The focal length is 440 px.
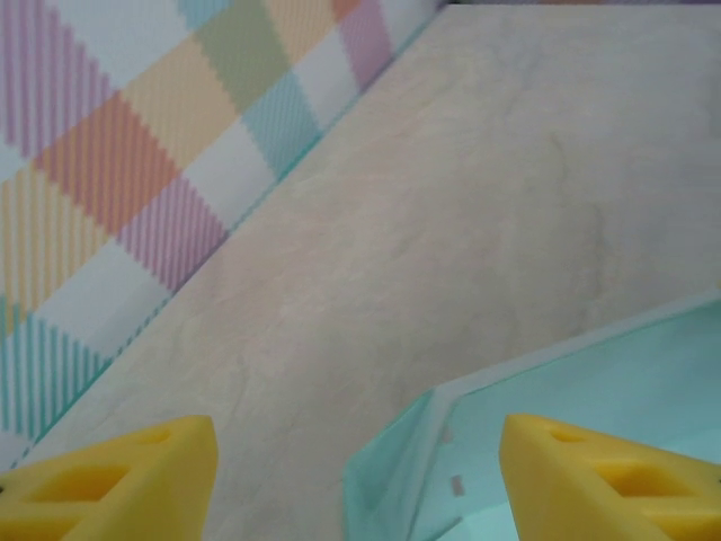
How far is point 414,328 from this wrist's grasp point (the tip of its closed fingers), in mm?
249

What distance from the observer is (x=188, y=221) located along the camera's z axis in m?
0.445

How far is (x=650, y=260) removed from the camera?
12.36 inches

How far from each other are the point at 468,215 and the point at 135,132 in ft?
0.974

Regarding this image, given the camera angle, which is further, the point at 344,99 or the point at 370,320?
the point at 344,99

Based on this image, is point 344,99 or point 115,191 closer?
point 115,191

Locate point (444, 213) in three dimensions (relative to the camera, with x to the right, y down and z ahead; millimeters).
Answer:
(81, -52, 398)

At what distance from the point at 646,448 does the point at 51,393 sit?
1.494ft

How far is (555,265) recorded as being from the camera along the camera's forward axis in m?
0.334

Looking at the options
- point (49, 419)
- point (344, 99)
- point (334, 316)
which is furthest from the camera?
point (344, 99)

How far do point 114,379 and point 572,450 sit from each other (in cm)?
41.4

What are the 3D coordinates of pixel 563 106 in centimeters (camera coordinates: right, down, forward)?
(20.8, -16.4, 43.6)

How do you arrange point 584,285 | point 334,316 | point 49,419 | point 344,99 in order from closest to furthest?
point 584,285 < point 334,316 < point 49,419 < point 344,99

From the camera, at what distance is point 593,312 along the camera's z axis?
304 mm

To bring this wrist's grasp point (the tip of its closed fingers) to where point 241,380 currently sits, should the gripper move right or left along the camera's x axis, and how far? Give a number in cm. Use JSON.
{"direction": "left", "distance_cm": 9.1}

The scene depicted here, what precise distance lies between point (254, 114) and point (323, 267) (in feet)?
0.631

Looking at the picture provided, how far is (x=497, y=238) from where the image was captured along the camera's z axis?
0.365 meters

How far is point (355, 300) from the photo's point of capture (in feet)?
1.213

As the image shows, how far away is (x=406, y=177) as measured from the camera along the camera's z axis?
1.449 ft

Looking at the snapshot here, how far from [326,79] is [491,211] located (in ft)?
0.912

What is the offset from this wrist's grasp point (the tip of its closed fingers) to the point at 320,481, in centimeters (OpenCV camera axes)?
(-2.3, 10.3, 19.7)

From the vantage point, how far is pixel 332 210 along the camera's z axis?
1.459 feet

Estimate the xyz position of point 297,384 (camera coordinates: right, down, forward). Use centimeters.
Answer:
(-4.3, 8.6, 33.8)

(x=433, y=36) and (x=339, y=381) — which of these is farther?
(x=433, y=36)

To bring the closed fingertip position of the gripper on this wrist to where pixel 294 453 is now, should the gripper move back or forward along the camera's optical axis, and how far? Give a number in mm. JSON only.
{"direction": "forward", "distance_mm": 214}

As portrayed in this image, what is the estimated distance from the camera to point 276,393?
0.338 meters

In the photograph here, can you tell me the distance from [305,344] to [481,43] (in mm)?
439
